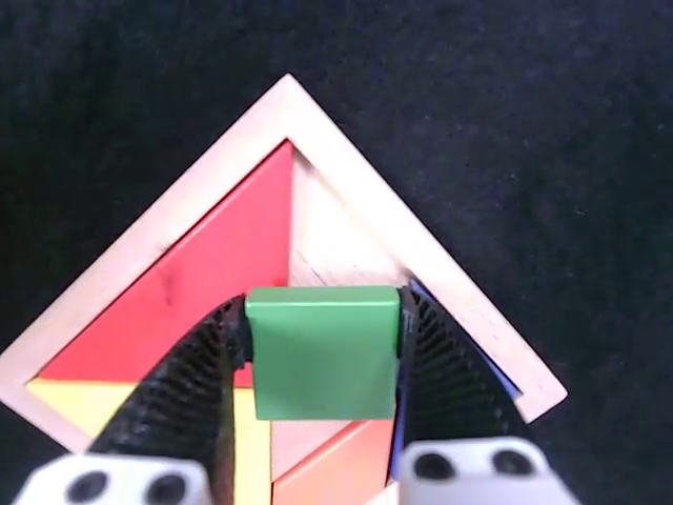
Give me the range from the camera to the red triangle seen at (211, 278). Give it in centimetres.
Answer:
Maybe 13.1cm.
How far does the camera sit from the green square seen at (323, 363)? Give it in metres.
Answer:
0.125m.
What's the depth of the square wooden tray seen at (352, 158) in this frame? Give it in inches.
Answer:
I'd say 4.9in.
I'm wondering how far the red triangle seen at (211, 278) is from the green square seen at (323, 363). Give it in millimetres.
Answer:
My estimate is 38mm.
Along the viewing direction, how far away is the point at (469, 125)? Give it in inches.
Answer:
That's 5.1in.
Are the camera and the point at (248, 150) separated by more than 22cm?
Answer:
No.
